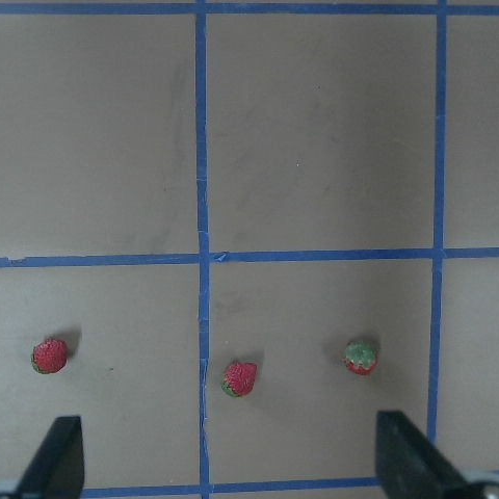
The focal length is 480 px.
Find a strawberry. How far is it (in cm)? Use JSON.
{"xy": [50, 353], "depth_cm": 44.7}
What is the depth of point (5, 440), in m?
0.482
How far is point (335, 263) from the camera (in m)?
0.482
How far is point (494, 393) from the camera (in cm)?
50.2
